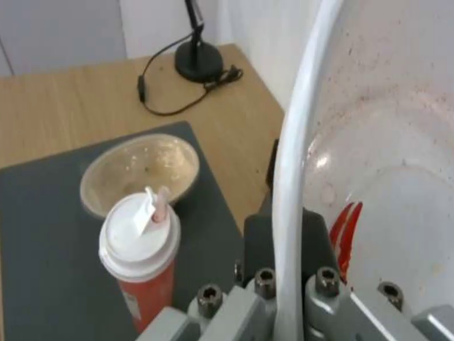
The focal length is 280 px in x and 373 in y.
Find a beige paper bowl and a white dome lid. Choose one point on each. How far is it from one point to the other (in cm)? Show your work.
Beige paper bowl: at (140, 168), depth ≈ 57.5 cm
White dome lid: at (140, 255), depth ≈ 31.0 cm
Difference in the image plane ≈ 14.7 cm
Depth difference = 57.5 - 31.0 = 26.5 cm
Distance = √(difference in the image plane² + depth difference²) = √(14.7² + 26.5²) = 30.3 cm
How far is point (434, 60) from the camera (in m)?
0.167
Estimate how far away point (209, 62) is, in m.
0.842
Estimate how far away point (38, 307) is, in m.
0.445
